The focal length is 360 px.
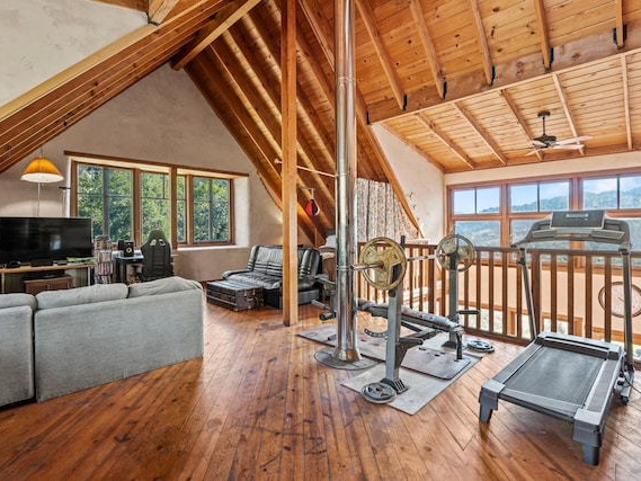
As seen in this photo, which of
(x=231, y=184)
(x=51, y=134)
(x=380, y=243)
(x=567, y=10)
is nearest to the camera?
(x=380, y=243)

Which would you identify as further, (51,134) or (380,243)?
(51,134)

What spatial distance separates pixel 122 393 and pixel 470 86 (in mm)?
5103

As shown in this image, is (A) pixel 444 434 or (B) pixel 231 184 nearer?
(A) pixel 444 434

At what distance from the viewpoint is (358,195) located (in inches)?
262

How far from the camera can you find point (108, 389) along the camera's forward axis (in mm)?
2588

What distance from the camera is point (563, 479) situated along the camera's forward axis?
1.75 metres

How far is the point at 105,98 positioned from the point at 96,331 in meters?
4.41

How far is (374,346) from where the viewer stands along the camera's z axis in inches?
142

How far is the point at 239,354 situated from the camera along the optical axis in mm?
3368

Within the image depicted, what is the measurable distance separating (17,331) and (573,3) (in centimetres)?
568

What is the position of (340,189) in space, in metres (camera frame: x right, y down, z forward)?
(0.18, -0.47, 3.33)

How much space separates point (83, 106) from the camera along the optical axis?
15.6 feet

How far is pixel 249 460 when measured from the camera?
6.06ft

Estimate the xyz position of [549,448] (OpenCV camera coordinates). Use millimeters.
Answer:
(1237, 1130, 1984)

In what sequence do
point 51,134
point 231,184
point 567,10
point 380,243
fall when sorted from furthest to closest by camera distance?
point 231,184
point 51,134
point 567,10
point 380,243

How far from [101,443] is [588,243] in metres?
8.24

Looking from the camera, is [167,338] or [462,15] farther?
[462,15]

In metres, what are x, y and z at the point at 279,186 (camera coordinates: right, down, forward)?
(-0.95, -1.25, 8.26)

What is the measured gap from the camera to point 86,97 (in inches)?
164

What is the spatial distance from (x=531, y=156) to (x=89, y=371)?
25.7 ft

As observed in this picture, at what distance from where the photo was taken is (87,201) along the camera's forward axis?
6230 mm

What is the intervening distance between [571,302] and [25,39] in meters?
4.83
